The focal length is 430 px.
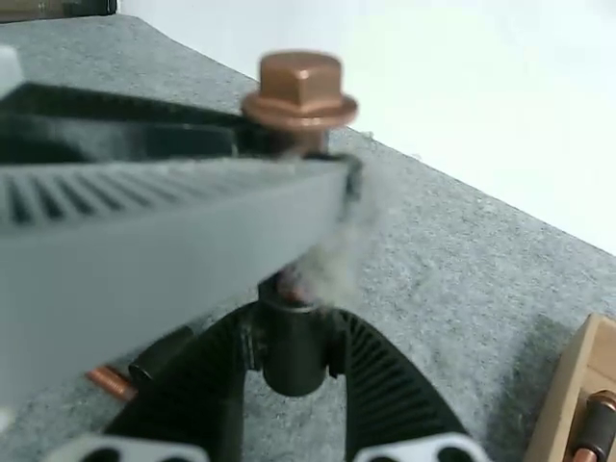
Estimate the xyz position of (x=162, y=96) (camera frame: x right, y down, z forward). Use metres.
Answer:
(-0.173, -0.148, 0.479)

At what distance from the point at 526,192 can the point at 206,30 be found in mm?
446

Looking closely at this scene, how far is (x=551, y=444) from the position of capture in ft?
0.655

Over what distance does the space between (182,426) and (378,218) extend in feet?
1.041

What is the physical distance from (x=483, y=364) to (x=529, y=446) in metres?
0.054

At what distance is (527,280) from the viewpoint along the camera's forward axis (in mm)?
356

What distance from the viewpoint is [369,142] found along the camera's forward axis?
1.626 ft

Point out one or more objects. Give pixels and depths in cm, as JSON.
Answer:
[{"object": "dark sleeve", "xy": [291, 358], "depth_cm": 11.7}]

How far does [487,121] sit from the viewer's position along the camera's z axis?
0.429 meters

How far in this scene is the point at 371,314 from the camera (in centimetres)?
29.0

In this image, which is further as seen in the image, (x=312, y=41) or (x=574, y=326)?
(x=312, y=41)

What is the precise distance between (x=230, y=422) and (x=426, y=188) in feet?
1.273

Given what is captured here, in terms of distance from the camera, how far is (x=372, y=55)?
18.29 inches

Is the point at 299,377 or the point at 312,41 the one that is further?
the point at 312,41

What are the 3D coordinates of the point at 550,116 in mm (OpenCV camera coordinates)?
(210, -104, 396)

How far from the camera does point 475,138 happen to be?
0.442 meters

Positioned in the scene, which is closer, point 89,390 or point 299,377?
point 299,377

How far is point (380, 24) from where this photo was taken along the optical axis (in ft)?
1.466
